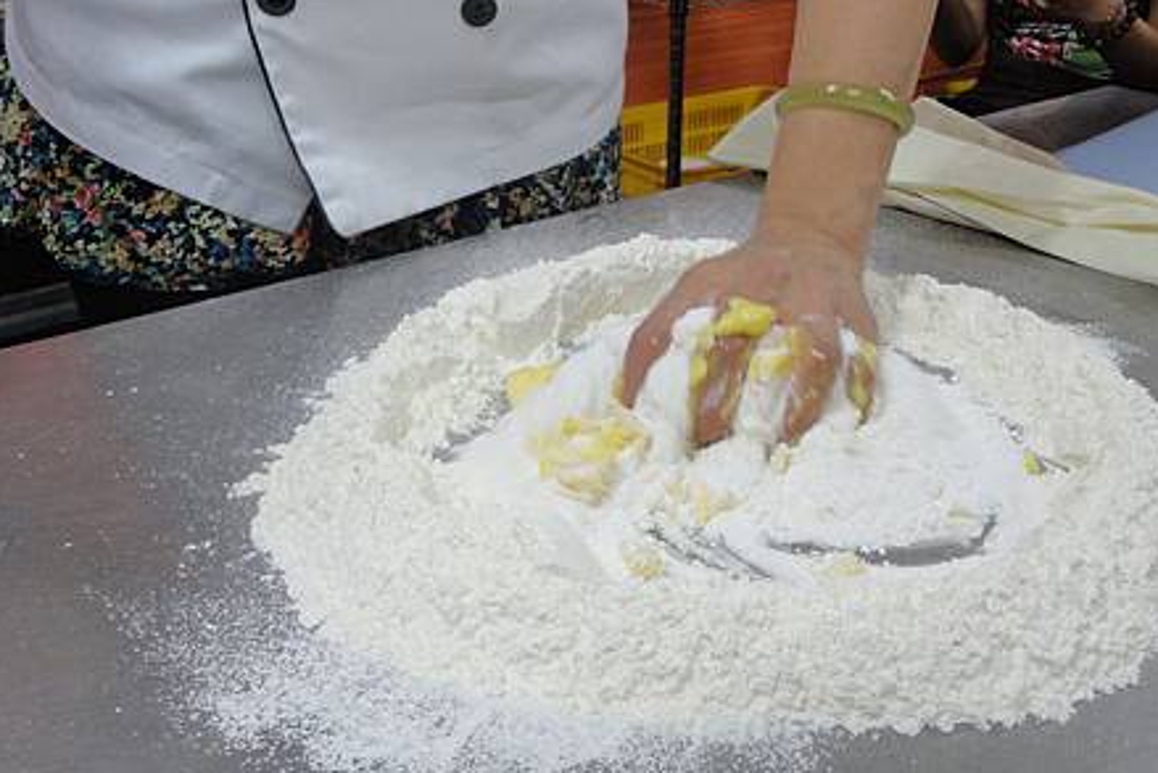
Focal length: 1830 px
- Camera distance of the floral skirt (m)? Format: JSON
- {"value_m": 1.022}
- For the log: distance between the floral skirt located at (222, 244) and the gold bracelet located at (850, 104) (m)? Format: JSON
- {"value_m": 0.357}
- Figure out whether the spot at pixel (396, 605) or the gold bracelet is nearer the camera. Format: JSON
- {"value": "spot at pixel (396, 605)"}
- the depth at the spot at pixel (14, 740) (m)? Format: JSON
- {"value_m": 0.706}
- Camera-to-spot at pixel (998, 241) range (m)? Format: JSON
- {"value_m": 1.154}
